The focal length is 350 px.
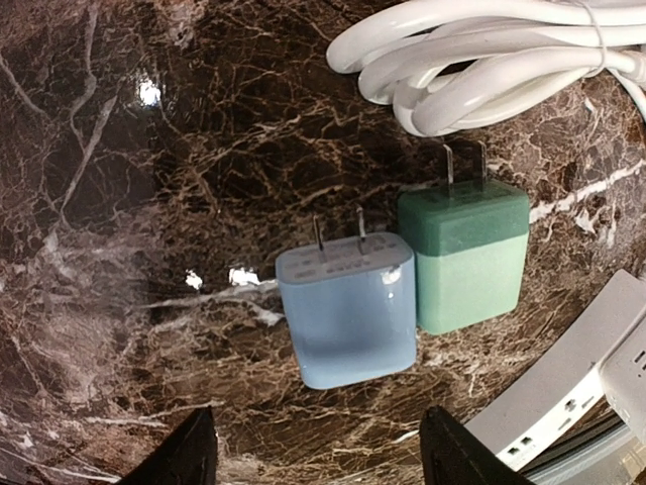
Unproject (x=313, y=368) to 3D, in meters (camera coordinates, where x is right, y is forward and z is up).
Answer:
(0.000, 0.107, -0.040)

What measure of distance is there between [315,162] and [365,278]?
40 mm

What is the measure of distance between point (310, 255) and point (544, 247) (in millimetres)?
108

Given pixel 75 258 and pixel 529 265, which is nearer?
pixel 75 258

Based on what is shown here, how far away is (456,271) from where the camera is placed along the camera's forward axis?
0.325ft

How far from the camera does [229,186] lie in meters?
0.108

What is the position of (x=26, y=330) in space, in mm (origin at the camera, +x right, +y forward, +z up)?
(-132, 117, -40)

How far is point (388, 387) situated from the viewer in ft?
0.496

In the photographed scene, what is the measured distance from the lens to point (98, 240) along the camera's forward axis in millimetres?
108

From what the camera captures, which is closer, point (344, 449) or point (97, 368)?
point (97, 368)

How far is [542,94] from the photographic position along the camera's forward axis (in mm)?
87

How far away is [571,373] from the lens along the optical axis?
0.141 m

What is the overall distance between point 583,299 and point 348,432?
0.150 metres

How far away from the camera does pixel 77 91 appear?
0.088 metres

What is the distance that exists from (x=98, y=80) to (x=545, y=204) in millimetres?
176

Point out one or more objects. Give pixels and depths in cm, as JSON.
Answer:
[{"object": "blue plug", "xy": [348, 308], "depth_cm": 9.8}, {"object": "green plug", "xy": [466, 258], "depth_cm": 9.8}]

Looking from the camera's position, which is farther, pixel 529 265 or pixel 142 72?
pixel 529 265

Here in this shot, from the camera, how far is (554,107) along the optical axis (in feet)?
0.359
